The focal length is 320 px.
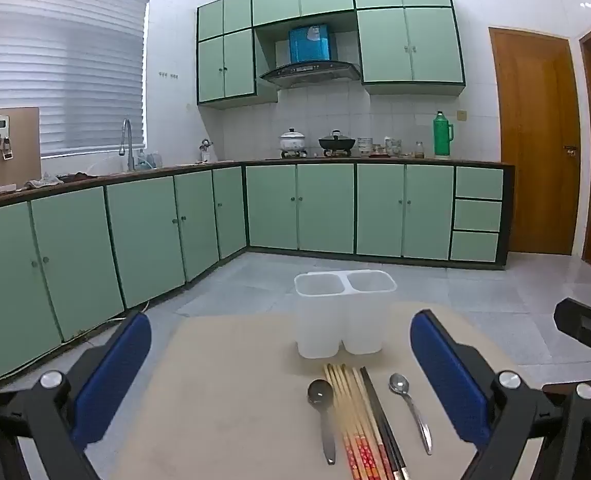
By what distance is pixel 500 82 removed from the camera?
6.780ft

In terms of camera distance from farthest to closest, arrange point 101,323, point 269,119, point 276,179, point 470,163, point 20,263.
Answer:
1. point 269,119
2. point 276,179
3. point 470,163
4. point 101,323
5. point 20,263

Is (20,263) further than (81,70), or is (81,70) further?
(81,70)

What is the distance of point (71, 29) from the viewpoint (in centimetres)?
134.2

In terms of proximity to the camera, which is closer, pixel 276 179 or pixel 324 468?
pixel 324 468

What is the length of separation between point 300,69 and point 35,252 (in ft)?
7.24

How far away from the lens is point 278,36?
252.9cm

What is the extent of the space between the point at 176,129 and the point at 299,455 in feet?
8.88

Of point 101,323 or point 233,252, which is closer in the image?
point 101,323

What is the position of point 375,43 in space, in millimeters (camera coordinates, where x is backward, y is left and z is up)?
(-1997, -621, 1466)

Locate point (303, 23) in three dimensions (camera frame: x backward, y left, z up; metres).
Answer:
(-2.258, -0.085, 1.845)

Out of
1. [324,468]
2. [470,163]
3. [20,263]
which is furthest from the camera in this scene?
[470,163]

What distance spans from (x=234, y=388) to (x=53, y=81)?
2.07 meters

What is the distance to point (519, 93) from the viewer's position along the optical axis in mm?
2024

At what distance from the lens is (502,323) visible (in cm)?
135.5

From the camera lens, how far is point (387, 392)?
0.39 metres

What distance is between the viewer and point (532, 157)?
6.993 feet

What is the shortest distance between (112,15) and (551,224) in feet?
13.28

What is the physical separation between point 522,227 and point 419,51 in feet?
5.77

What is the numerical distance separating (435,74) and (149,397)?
2421mm

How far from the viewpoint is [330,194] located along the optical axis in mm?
2356

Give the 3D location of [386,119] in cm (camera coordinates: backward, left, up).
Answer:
(-255.6, -80.7, 104.5)

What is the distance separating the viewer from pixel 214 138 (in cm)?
300.9
